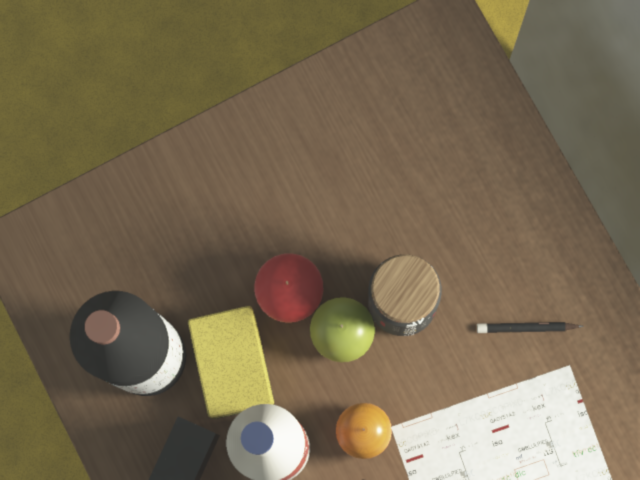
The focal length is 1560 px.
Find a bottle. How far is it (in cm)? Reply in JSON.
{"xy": [267, 443], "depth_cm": 142.4}
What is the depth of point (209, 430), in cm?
170.7
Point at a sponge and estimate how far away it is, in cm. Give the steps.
Location: (230, 362)
Opposite edges: (199, 369), (263, 355)
Size in pixels = √((263 - 199)² + (369 - 355)²) = 66 px
Actual size ≈ 7.2 cm
Depth = focal length × actual size / size in pixels = 1560 × 7.2 / 66 = 170.2 cm
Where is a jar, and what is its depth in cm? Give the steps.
Location: (404, 294)
Opposite edges: (368, 295), (440, 295)
Size in pixels = 440 - 368 = 72 px
Actual size ≈ 7.5 cm
Depth = focal length × actual size / size in pixels = 1560 × 7.5 / 72 = 162.5 cm
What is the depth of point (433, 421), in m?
1.72
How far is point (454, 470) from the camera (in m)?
1.71
